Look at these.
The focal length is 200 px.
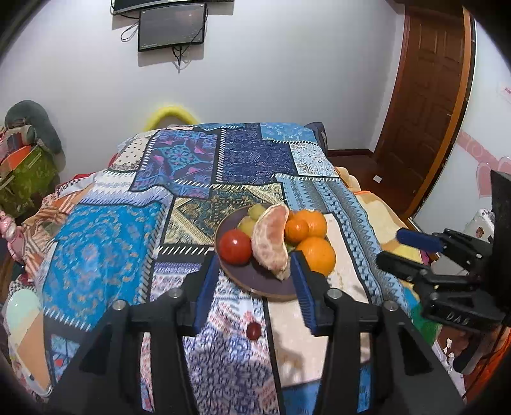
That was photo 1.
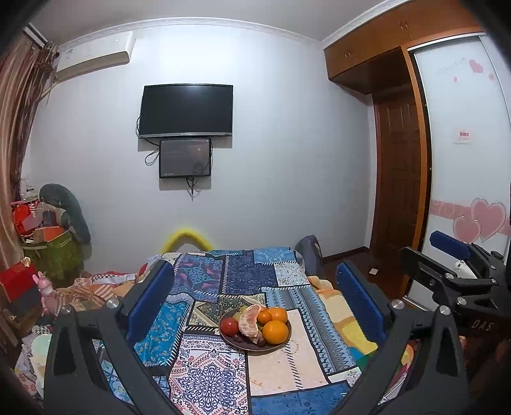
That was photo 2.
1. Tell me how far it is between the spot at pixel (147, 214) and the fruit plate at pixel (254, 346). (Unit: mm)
1340 mm
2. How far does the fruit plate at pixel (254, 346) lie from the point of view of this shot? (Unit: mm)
390 mm
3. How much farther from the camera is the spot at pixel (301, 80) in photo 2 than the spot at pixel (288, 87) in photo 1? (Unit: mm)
366 mm
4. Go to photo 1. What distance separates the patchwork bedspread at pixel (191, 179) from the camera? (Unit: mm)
436 mm
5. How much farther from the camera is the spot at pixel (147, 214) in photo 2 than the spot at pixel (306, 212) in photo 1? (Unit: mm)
1067 mm
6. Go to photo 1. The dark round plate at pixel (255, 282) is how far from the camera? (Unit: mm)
261 mm
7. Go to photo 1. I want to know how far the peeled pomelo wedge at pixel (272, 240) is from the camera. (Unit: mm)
265 mm
